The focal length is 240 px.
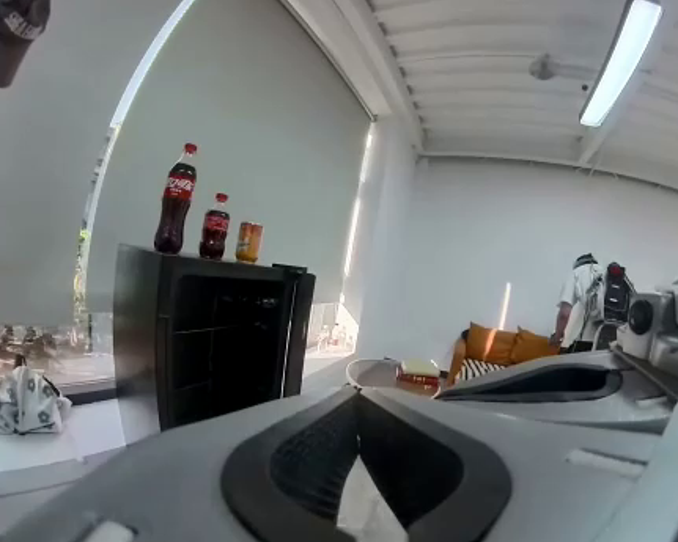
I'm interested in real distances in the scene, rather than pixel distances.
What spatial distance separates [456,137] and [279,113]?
7.766ft

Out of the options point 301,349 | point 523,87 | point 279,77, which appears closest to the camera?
point 301,349

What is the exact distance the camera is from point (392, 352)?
2.818m

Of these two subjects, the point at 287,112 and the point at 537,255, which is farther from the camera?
the point at 537,255

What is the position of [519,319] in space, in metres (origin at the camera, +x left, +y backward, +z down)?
(-1.991, -2.180, 0.547)

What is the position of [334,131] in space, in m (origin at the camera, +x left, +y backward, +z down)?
(0.047, -1.622, -1.043)

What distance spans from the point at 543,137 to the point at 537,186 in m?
0.571

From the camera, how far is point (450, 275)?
258.1 cm

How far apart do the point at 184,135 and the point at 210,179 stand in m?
0.215

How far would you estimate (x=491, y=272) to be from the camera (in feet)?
7.773

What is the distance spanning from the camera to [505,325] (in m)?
2.247

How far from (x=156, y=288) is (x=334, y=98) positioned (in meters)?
1.789

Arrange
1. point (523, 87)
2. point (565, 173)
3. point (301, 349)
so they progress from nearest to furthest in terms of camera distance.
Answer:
point (301, 349) → point (523, 87) → point (565, 173)

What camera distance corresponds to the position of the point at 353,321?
2.000 m

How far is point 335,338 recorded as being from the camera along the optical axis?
6.622 ft

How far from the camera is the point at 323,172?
160.9cm

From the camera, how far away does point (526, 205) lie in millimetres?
2217

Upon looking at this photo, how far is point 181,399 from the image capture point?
701 mm

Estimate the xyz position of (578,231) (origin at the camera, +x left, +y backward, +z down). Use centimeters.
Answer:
(-267.7, -191.6, -45.2)

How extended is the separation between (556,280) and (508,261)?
589mm

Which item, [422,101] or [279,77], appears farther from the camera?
[422,101]

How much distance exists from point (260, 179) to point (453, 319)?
95.60 inches

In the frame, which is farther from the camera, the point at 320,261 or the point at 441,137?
the point at 441,137
